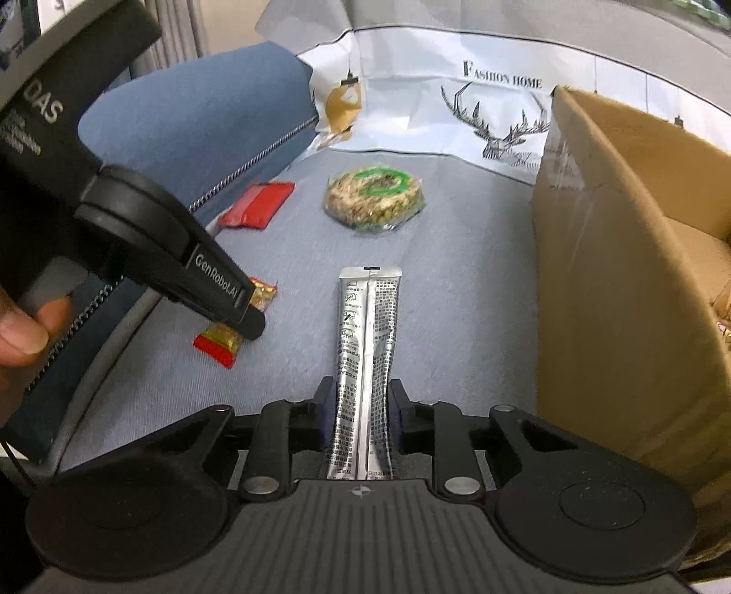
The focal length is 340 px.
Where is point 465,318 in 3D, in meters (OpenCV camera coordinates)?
(0.067, 0.007, 0.216)

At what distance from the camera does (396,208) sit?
280 millimetres

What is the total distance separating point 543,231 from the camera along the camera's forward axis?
244mm

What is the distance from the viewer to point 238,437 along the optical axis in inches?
3.35

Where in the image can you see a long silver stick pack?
(365,346)

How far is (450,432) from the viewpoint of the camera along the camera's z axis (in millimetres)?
80

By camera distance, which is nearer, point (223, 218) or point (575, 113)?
point (575, 113)

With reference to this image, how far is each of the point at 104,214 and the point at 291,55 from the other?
0.454 meters

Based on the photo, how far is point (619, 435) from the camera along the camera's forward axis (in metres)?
0.078

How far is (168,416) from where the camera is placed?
0.178 m

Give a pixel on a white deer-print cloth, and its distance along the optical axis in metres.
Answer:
(457, 99), 0.440 metres

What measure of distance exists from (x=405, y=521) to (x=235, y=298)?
0.119m

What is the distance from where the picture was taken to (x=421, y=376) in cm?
18.9

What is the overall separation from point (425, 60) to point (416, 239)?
0.358 metres

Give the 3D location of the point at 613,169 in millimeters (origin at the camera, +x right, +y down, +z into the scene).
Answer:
(106, -58, 107)

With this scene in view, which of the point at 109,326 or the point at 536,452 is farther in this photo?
the point at 109,326

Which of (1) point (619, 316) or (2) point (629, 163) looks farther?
(2) point (629, 163)

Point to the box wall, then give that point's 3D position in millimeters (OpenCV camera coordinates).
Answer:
(594, 298), at (98, -4, 120)

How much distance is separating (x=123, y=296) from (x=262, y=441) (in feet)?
0.747

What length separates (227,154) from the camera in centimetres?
30.9
